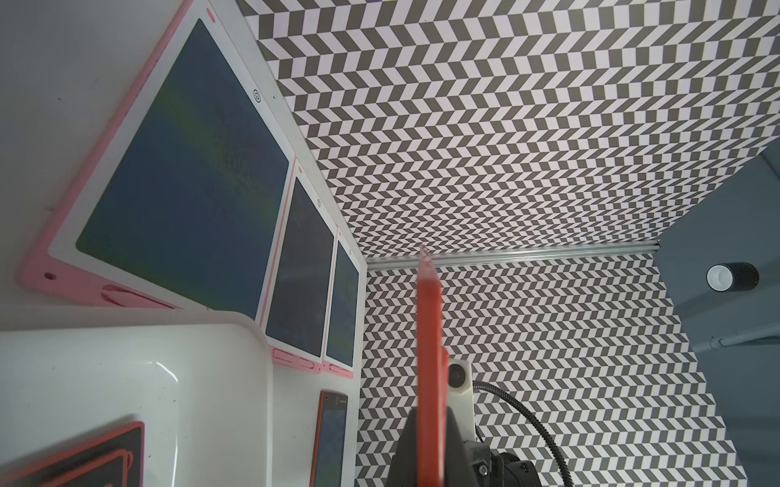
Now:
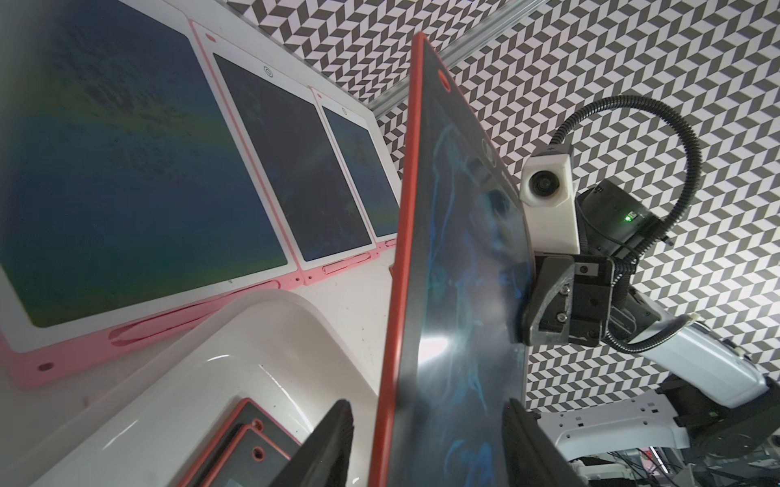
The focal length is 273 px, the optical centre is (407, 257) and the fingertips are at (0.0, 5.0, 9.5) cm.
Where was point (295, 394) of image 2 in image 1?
[180, 457]
